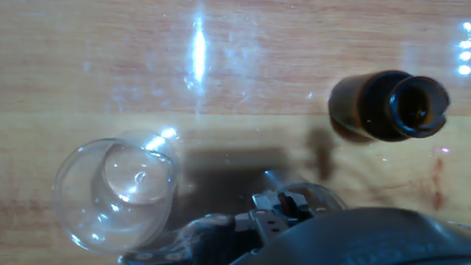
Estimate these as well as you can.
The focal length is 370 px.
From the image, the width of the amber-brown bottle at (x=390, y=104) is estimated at 5.3 centimetres.
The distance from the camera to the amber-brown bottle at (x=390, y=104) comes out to 25.4 centimetres.
